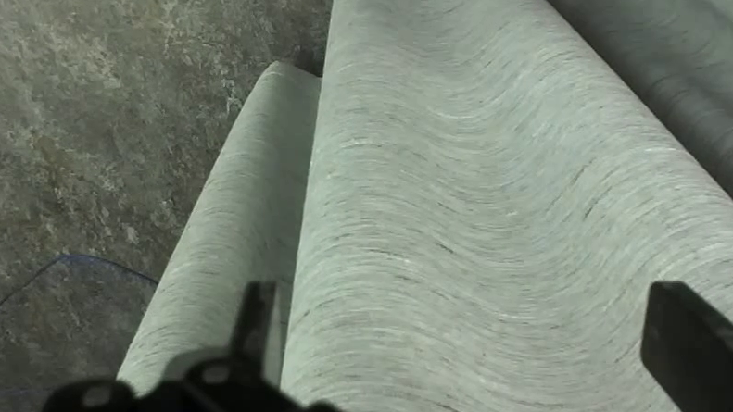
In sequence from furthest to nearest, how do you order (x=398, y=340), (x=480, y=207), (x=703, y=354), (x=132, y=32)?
(x=132, y=32) → (x=480, y=207) → (x=398, y=340) → (x=703, y=354)

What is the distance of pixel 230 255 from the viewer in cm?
59.8

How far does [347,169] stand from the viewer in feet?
1.61

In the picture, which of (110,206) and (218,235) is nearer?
(218,235)

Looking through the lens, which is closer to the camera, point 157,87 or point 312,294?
point 312,294

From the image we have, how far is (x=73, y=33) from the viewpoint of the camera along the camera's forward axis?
4.365 feet

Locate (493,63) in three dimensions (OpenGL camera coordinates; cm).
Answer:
(12.6, 14.2, -69.1)

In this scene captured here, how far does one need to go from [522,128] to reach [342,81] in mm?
181

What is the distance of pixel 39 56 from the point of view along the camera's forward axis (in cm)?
135.4

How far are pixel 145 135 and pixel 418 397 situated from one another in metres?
1.25

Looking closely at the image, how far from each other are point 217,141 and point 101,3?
35.0 cm

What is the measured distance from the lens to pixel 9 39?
52.70 inches

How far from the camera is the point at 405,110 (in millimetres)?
602

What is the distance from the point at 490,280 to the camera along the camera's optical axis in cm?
42.9

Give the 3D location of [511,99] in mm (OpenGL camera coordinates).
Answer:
(127, 94, -613)

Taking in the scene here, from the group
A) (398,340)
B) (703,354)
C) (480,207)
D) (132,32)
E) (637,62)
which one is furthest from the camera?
(132,32)

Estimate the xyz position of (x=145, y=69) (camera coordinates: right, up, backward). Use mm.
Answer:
(-449, 277, -1364)

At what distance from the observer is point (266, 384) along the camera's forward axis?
4.47 inches

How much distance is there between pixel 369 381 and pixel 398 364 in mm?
19

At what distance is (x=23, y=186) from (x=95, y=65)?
35.8 centimetres

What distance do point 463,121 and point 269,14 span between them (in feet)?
2.60

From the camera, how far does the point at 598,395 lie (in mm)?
351
